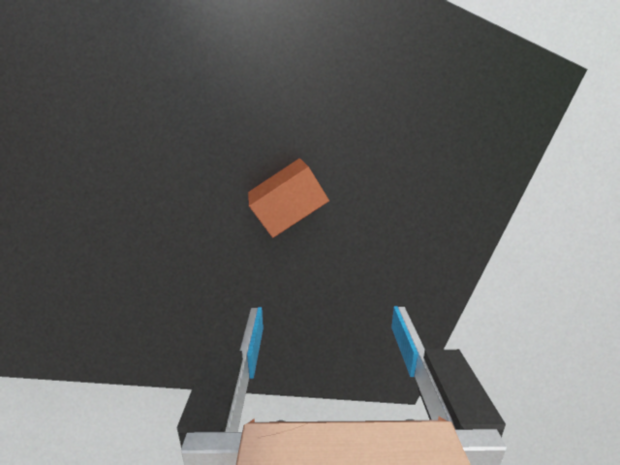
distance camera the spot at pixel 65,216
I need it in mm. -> About 324 mm
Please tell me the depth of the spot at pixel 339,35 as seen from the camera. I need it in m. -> About 0.311 m
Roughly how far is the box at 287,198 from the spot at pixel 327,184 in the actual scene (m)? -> About 0.075 m
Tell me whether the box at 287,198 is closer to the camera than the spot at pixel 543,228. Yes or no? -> Yes
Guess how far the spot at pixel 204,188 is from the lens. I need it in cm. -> About 34.0 cm
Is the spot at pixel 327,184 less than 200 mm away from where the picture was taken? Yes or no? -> No
